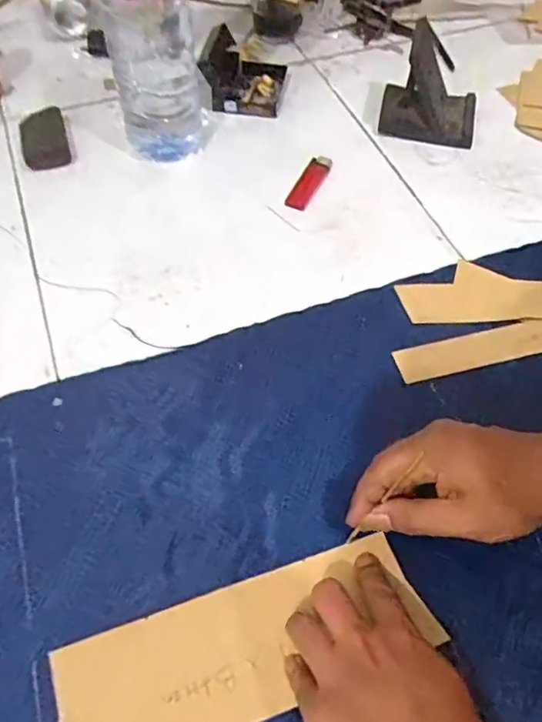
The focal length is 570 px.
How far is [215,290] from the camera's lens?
1.795 ft

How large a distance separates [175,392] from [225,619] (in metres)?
0.18

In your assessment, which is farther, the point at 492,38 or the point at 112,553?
the point at 492,38

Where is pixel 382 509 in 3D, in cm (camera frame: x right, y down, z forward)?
(7.2, 9.6, 37.0)

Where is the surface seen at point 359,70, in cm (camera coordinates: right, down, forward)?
(11.8, -39.0, 76.3)

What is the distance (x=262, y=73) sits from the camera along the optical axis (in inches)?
29.12

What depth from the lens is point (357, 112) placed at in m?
0.71

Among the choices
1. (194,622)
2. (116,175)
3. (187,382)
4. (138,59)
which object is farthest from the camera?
(116,175)

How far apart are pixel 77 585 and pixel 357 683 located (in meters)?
0.20

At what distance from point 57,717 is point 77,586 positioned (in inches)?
3.01

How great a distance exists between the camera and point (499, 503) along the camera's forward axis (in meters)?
0.33

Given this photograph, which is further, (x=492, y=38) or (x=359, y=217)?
(x=492, y=38)

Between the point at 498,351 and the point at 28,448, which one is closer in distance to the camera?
the point at 28,448

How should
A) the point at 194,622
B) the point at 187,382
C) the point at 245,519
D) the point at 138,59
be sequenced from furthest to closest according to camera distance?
the point at 138,59 > the point at 187,382 > the point at 245,519 > the point at 194,622

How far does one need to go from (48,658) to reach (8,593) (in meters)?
0.05

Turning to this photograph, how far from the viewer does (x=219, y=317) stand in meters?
0.53

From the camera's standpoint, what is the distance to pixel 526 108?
0.71 metres

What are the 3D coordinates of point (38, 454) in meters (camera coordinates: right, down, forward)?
(-0.182, 0.073, 0.446)

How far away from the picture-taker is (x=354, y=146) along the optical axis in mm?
663

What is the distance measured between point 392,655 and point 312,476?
0.514 ft

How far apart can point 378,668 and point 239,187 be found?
1.573 ft

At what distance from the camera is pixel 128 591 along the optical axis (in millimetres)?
392

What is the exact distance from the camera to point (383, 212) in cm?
60.4
